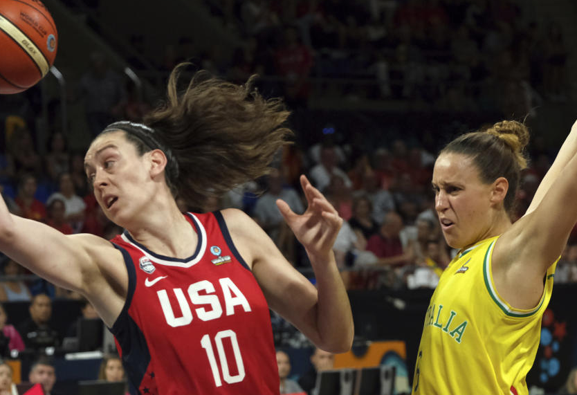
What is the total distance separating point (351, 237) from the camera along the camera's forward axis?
11726 millimetres

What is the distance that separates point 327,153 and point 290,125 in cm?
76

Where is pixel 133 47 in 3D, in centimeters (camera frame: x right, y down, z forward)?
(-206, -199, 1532)

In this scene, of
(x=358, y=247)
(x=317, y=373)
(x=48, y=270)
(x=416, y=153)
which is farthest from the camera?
(x=416, y=153)

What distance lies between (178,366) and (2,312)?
19.7 feet

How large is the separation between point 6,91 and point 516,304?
1807 millimetres

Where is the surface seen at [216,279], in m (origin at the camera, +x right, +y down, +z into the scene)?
(-0.21, 0.24, 3.41)

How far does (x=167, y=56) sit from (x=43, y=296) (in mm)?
5724

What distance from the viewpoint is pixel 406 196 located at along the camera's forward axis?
1322 cm

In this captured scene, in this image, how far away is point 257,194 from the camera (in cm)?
387

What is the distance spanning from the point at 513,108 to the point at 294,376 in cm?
722

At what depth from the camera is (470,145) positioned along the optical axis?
146 inches

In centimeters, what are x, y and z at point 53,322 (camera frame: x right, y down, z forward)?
(-189, 101, 937)

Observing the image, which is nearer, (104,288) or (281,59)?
(104,288)

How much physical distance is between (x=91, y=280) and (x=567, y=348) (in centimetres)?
904

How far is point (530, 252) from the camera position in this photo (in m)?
3.34

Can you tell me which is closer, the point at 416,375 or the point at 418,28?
the point at 416,375

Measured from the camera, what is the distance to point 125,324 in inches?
131

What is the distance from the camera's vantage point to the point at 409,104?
15680 mm

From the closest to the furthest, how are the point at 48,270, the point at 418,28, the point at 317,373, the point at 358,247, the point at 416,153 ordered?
1. the point at 48,270
2. the point at 317,373
3. the point at 358,247
4. the point at 416,153
5. the point at 418,28

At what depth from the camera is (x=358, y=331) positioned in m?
10.5

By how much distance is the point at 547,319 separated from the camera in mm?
11581
